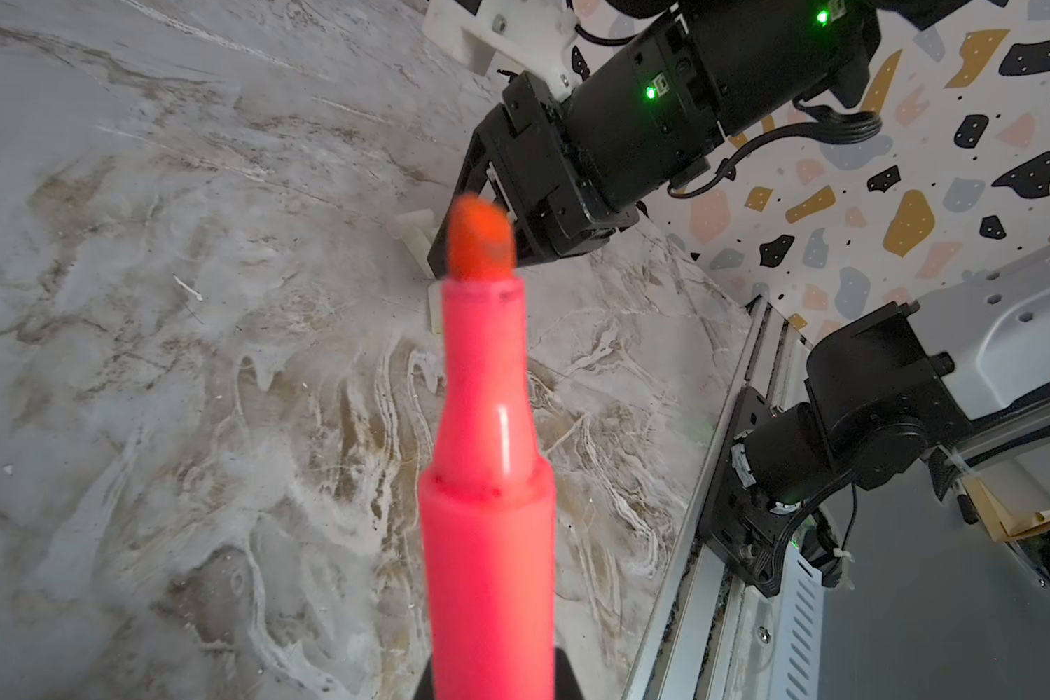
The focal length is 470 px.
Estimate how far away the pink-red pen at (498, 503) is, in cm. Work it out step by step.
Actual size ≈ 1.5 cm
Endpoints: (419, 503), (555, 503)
Size in pixels = 555 − 419 = 136 px
Depth = focal length × actual size / size in pixels = 470 × 1.5 / 136 = 5.2 cm
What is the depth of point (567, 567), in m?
0.277
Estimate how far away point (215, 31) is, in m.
0.369
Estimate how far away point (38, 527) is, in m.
0.176
